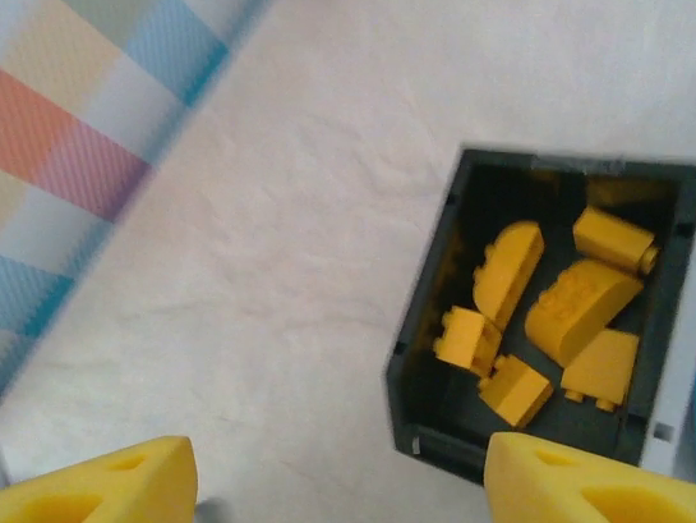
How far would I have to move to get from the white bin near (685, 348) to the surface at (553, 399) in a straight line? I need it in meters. 0.096 meters
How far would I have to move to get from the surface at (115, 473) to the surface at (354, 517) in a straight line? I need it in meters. 0.293 meters
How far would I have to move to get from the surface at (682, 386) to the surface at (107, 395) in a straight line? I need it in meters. 0.460 meters
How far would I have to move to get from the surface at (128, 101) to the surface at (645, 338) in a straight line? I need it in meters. 0.559 meters
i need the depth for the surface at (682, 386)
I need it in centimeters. 21.1 centimeters
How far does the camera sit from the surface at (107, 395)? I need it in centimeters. 47.2 centimeters
